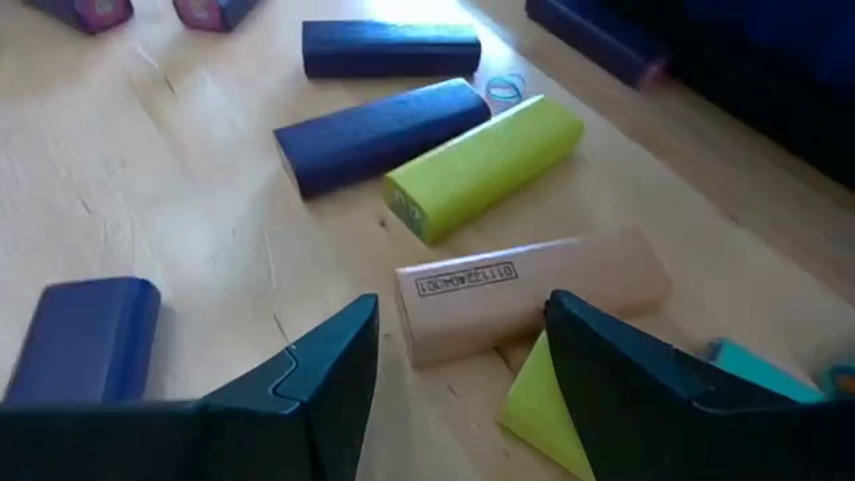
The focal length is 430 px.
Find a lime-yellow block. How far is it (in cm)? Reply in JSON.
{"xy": [458, 179], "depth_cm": 13.6}
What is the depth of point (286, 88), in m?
0.176
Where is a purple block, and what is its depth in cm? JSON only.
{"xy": [607, 44], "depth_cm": 20.1}
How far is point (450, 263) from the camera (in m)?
0.119
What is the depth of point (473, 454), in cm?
10.1
